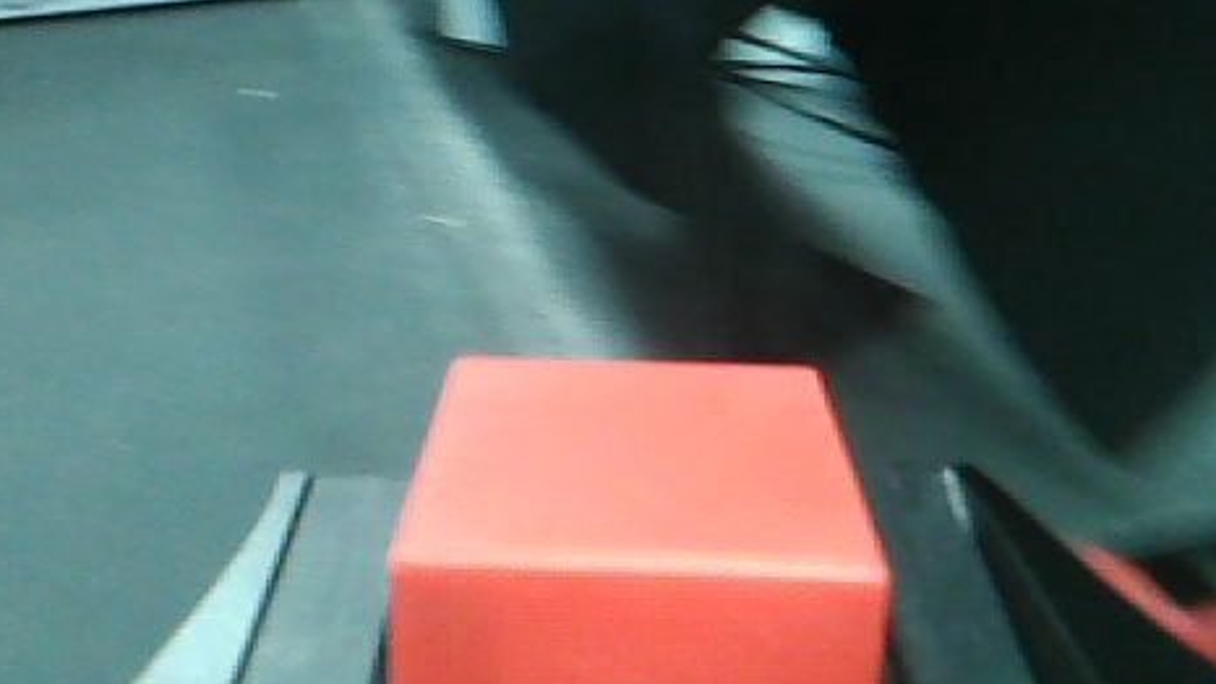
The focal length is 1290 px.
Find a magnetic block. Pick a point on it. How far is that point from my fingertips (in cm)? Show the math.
Where the fingertips would meet: pixel (614, 527), depth ≈ 12.0 cm
Magnetic block: pixel (640, 620), depth ≈ 9.2 cm
Ahead = object depth - fingertip depth = 9.2 - 12.0 = -2.8 cm
Right of the fingertips ≈ 0.2 cm
Down from the fingertips ≈ -0.1 cm
Distance = sqrt(ahead^2 + right^2 + down^2) = sqrt((-2.8)^2 + 0.2^2 + (-0.1)^2) = 2.8 cm
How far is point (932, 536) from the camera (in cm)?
10.2
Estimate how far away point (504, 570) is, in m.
0.091
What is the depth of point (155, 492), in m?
0.487
